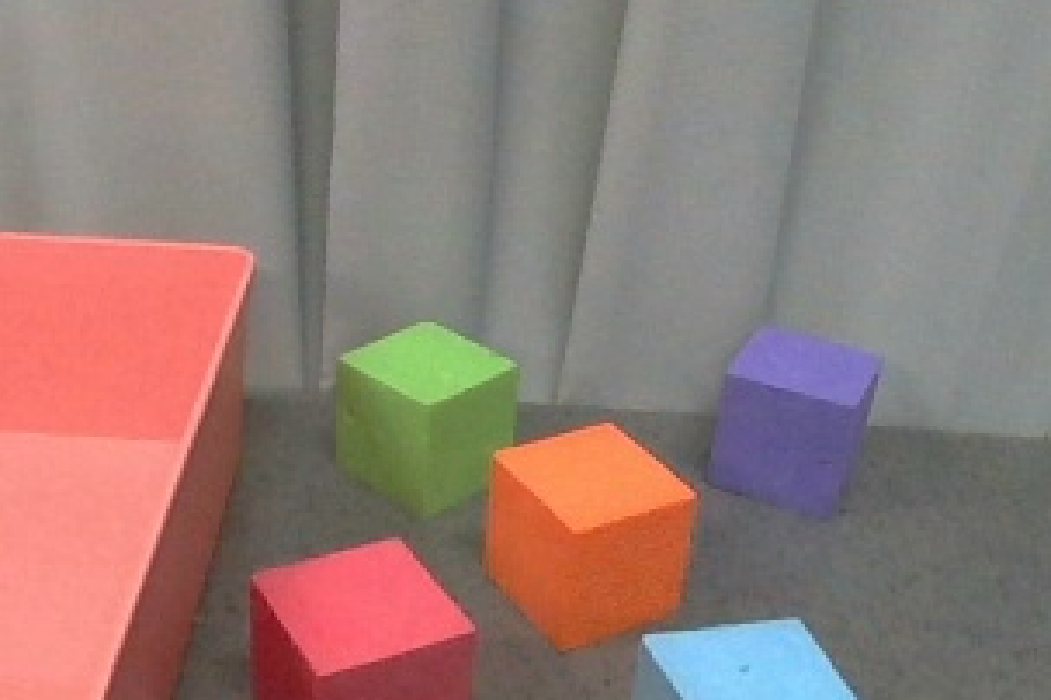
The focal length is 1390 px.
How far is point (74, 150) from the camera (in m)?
0.674
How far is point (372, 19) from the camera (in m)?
0.616
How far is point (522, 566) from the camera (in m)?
0.570
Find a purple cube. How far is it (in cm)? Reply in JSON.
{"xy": [796, 396], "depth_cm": 62.9}
